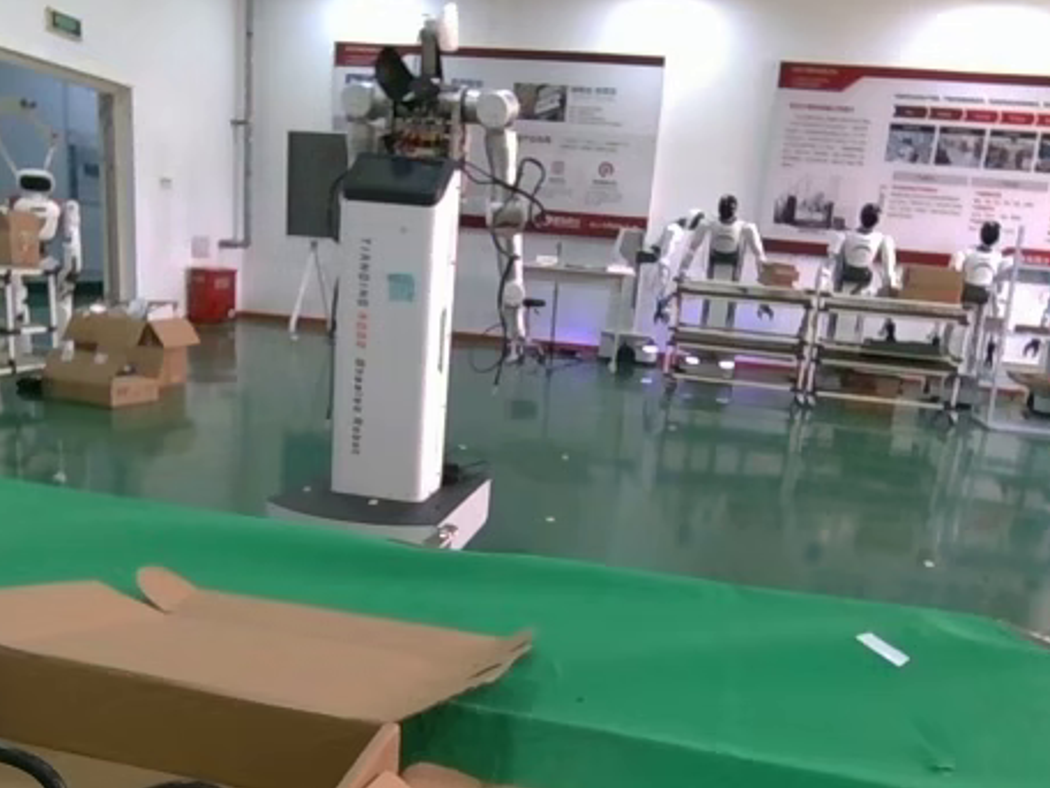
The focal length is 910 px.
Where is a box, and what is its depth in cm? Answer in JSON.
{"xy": [929, 284], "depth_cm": 563.7}
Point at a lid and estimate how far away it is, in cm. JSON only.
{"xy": [293, 655], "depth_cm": 56.4}
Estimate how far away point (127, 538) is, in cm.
79.7
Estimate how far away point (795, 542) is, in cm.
331.6
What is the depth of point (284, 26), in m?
6.414
